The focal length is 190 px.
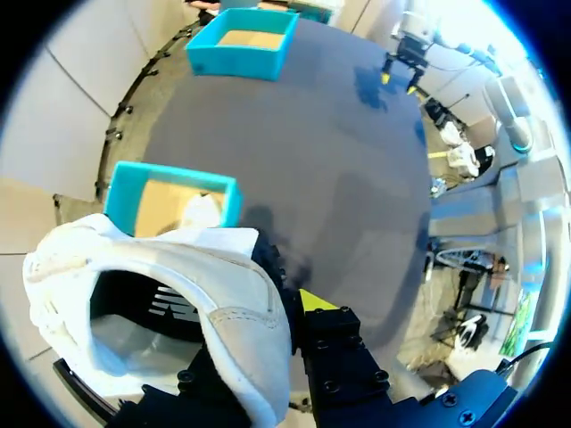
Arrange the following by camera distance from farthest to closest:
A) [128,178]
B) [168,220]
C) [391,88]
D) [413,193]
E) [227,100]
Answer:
[391,88], [413,193], [227,100], [168,220], [128,178]

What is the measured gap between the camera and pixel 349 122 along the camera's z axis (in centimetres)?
52.6

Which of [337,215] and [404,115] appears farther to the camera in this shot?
[404,115]

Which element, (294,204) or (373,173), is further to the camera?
(373,173)

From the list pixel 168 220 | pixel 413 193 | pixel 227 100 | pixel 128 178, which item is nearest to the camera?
pixel 128 178

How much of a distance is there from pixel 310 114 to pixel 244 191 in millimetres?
311

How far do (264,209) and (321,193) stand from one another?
6.17 inches

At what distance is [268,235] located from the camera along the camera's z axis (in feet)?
1.520

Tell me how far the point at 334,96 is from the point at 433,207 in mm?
787

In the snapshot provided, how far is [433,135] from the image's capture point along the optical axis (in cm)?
158.3

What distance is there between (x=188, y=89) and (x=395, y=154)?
740mm

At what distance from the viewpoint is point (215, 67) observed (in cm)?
43.7

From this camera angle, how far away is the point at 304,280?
46.5cm

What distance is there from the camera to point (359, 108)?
0.539 meters

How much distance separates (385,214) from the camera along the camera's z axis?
51.4 cm

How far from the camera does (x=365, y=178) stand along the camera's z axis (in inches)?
20.23

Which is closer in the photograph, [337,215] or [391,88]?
[337,215]

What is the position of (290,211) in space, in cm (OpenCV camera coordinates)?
(1.6, -1.7, 47.5)

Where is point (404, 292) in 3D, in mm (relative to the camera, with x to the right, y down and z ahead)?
(405, 247, 505)

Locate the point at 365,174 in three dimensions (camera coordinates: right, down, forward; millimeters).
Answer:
(242, -132, 515)

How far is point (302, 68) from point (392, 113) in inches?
14.99

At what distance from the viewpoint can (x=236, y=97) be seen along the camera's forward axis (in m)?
0.483

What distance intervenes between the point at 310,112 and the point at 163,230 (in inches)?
21.22
